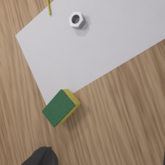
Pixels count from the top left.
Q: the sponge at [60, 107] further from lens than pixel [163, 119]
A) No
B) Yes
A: B)
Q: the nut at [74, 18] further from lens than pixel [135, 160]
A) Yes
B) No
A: A)
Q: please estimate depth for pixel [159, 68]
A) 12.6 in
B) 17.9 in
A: A)
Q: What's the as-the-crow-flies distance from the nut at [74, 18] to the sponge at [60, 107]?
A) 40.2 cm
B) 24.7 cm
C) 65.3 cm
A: B)
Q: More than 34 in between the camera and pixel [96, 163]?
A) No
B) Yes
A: A)
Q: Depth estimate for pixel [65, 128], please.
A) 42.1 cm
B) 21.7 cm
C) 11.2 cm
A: A)
